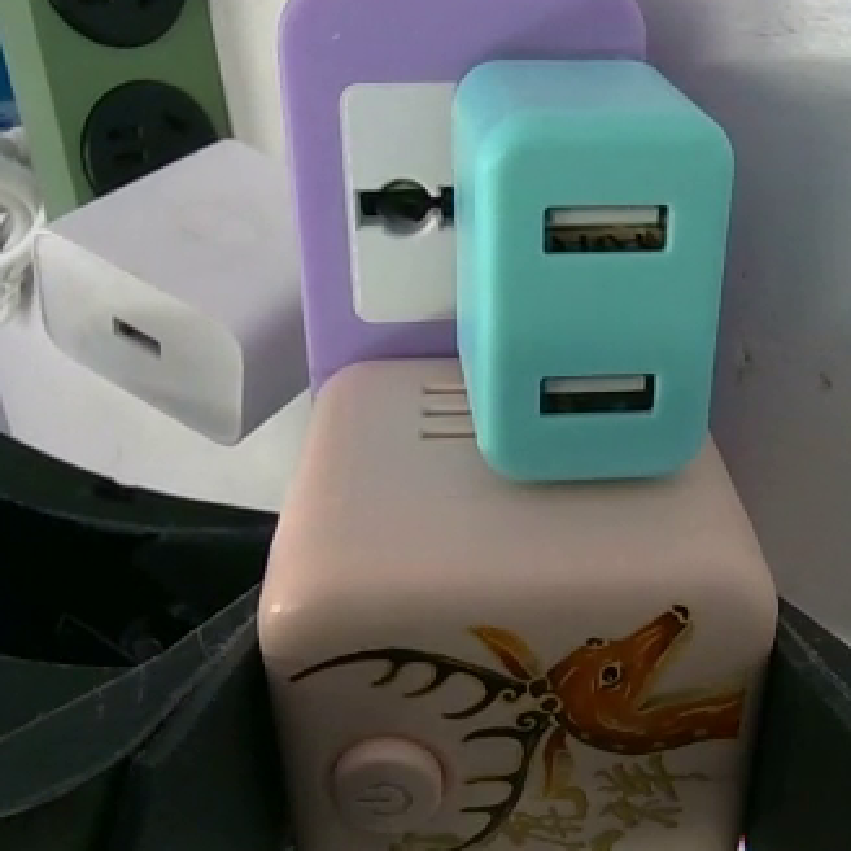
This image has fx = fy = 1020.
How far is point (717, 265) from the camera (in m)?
0.108
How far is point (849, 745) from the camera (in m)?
0.090
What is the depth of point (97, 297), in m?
0.202
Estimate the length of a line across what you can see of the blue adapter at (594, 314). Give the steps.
Actual size ≈ 5.0 cm
Opposite edges: (594, 60), (594, 478)
Apparent size = 478 - 60 = 418 px
